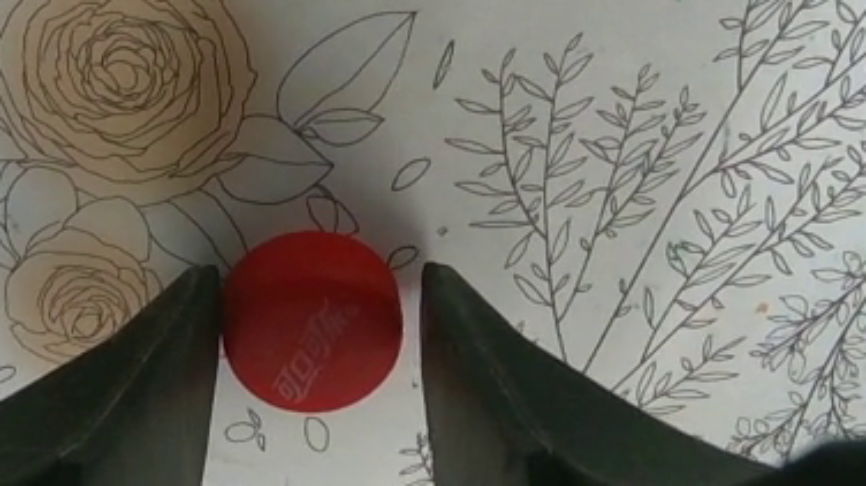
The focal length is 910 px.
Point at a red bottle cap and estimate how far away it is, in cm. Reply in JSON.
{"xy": [312, 302], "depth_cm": 14.2}
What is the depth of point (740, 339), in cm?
16.5
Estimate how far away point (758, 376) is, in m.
0.168
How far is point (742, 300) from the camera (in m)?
0.161
